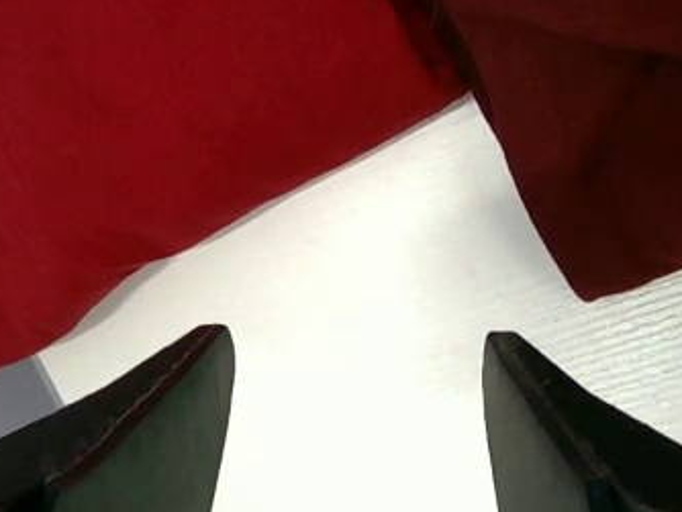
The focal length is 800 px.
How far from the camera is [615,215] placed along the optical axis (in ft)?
0.680

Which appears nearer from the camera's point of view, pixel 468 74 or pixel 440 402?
pixel 468 74

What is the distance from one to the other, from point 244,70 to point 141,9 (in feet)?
0.114

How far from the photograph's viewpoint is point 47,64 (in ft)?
0.843

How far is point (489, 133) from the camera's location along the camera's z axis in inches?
9.39

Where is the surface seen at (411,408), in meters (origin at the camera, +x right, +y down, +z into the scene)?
(0.025, 0.055, 0.284)

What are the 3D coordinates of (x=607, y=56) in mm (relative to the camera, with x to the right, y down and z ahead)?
(66, -49, 193)

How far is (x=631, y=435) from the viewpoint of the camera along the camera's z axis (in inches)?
3.54

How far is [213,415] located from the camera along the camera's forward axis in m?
0.144

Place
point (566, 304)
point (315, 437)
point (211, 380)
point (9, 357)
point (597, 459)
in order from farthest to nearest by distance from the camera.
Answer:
point (9, 357) → point (315, 437) → point (566, 304) → point (211, 380) → point (597, 459)

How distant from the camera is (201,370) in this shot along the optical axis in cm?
13.1

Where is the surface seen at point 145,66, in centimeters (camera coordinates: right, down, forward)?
(-5.6, -5.5, 23.3)

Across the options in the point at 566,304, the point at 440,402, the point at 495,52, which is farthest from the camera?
the point at 440,402

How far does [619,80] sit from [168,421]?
141 mm

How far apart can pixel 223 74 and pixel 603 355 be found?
0.142 meters

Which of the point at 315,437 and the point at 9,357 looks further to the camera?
the point at 9,357

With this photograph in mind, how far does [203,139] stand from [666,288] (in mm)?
142

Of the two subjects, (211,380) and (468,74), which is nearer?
(211,380)

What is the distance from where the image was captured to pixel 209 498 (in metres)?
0.139

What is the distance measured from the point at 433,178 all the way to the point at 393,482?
0.391 feet

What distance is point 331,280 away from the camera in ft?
0.926

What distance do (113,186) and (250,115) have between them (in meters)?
0.057

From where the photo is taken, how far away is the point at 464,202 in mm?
250
